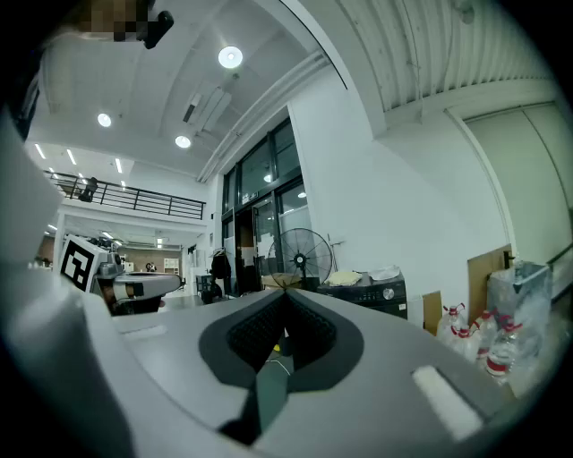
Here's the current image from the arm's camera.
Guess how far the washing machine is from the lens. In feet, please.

2.3

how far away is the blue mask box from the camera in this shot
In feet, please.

not in view

